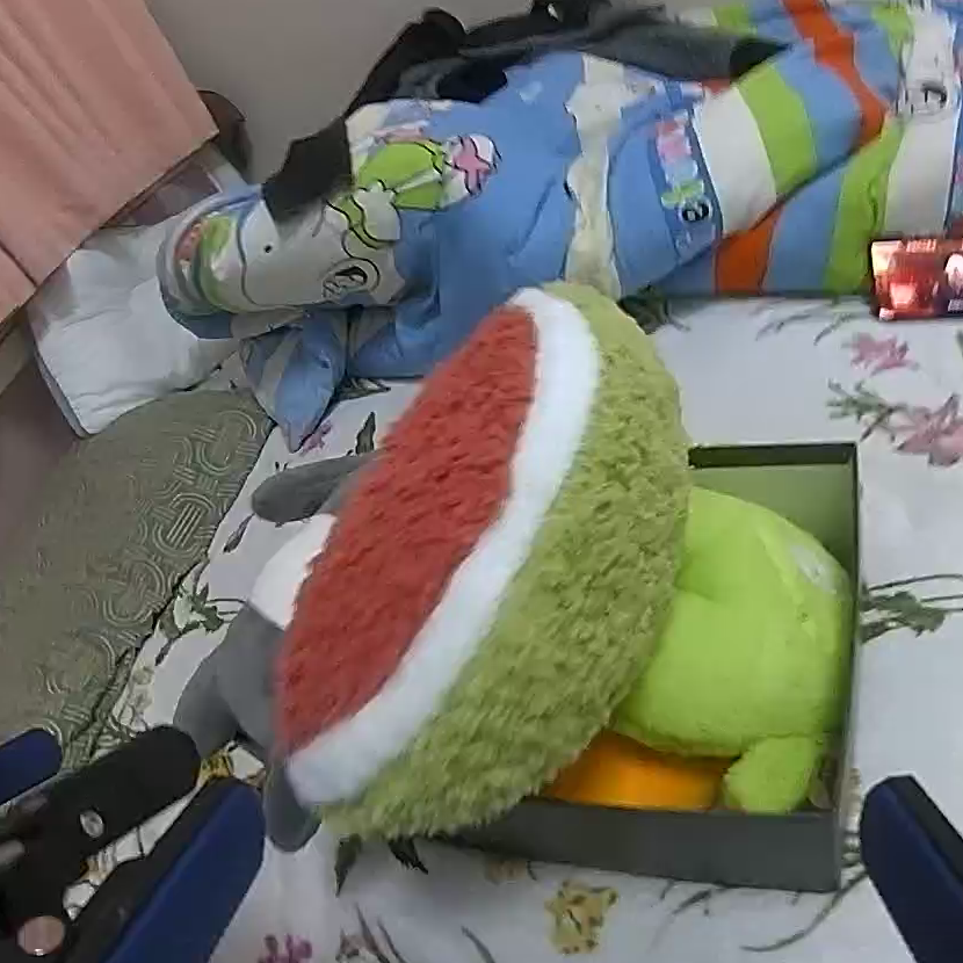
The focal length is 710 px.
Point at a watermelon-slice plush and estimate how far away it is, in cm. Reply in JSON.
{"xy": [471, 565], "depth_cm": 21.2}
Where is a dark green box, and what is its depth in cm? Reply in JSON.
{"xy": [796, 849], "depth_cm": 26.1}
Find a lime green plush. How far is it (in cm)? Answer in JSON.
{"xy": [750, 635], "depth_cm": 28.8}
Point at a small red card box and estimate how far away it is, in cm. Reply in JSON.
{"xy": [958, 277], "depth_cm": 50.4}
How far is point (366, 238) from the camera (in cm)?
58.3
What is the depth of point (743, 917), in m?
0.32
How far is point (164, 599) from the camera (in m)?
0.68
